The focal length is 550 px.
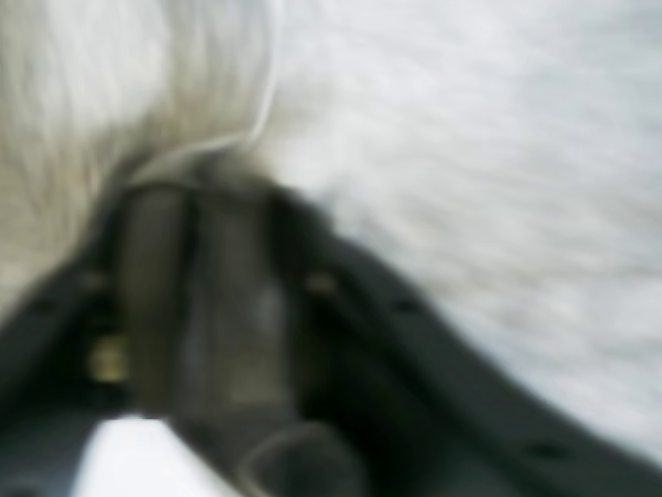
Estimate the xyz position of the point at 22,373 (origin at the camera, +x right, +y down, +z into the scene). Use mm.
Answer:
(-38, 15, 62)

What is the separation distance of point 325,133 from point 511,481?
2.97 inches

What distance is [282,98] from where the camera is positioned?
0.371 ft

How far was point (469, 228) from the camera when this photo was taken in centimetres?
11.5

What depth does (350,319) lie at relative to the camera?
0.266 feet

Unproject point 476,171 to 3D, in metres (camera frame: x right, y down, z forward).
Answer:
(0.027, -0.015, 0.116)

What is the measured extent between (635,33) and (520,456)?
0.297 feet

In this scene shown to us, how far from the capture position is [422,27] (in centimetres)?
11.5

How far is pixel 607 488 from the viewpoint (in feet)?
0.19

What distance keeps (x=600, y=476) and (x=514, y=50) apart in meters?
0.08

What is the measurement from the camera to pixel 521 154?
115 millimetres

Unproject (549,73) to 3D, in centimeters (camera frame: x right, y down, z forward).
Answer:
(4.1, -3.3, 11.5)

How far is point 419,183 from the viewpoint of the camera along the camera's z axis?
0.379ft

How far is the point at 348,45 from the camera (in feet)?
0.38

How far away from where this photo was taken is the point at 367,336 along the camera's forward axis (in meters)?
0.08
